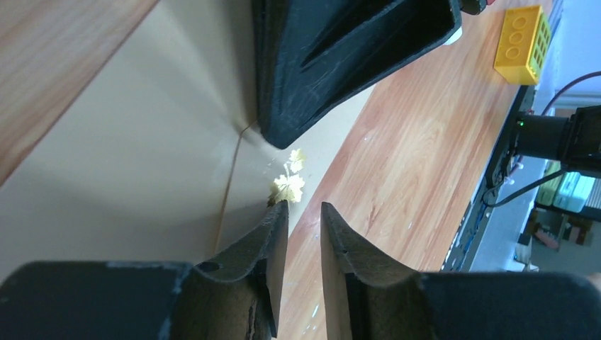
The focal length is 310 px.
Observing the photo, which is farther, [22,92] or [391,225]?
[391,225]

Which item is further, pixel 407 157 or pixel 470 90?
pixel 470 90

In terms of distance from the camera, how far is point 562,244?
17.633 ft

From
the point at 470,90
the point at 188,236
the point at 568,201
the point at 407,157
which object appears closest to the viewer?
the point at 188,236

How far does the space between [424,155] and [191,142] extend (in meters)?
0.211

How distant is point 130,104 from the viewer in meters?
0.096

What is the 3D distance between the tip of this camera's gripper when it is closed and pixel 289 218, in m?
0.016

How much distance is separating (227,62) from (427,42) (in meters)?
0.072

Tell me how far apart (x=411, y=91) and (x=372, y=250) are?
16.9 cm

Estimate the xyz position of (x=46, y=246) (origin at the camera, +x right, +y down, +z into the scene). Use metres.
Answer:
(-0.076, 0.022, 0.088)

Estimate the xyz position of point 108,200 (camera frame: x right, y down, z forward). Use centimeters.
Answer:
(-6.3, 0.9, 9.7)

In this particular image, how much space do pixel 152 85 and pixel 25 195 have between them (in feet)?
0.153

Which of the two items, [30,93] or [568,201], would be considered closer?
[30,93]

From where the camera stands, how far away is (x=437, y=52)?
0.792ft

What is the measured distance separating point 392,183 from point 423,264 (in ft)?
0.455

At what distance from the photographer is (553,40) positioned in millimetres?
554

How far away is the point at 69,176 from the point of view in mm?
89

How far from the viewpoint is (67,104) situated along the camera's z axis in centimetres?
8.5

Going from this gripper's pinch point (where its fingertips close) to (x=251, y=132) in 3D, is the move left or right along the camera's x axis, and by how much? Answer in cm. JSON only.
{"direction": "left", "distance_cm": 2.2}

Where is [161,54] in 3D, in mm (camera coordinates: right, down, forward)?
(-47, -39, 99)

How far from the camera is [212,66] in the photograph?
0.367 ft

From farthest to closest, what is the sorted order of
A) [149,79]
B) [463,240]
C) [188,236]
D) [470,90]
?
[463,240]
[470,90]
[188,236]
[149,79]

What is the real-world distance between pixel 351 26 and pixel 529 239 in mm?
930

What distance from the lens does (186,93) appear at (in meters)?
0.108

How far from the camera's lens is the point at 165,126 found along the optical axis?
0.105 meters

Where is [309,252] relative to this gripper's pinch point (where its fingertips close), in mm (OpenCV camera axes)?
(3, 29, 30)

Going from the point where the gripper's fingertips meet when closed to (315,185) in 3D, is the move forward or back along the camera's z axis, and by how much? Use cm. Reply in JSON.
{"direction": "forward", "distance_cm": 2.1}
